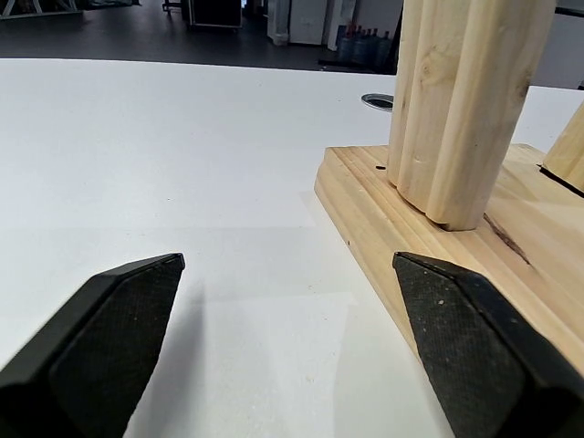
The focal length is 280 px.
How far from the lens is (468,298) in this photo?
6.3 cm

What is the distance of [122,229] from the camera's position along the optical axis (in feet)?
0.49

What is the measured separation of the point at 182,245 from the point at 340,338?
0.300 feet

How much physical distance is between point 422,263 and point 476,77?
65 mm

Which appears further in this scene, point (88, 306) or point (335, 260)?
point (335, 260)

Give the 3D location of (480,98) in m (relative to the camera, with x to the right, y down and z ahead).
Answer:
(0.063, -0.047, 0.092)

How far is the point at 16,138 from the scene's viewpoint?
211 mm

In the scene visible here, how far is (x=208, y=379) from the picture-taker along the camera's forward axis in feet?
0.32

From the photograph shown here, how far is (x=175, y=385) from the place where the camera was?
0.09 m

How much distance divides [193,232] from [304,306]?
0.07m

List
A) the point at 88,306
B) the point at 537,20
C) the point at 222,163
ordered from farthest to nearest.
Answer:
the point at 222,163
the point at 537,20
the point at 88,306

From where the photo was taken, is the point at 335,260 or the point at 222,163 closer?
the point at 335,260

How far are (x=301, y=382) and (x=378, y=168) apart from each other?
0.12 meters

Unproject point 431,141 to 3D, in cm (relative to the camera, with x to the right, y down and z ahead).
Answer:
(5.8, -4.0, 11.5)

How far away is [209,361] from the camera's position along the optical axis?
10.1 cm

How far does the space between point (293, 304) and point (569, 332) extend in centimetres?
9.7

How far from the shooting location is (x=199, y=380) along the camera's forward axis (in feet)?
0.32

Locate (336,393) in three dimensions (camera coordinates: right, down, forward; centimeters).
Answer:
(1.6, 5.4, 9.7)

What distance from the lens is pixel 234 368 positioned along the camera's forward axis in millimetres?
100

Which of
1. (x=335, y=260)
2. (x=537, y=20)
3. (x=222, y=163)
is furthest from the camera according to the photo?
(x=222, y=163)

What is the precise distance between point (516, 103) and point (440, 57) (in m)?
0.04

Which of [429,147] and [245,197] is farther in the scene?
[245,197]

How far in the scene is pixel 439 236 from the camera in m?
0.12
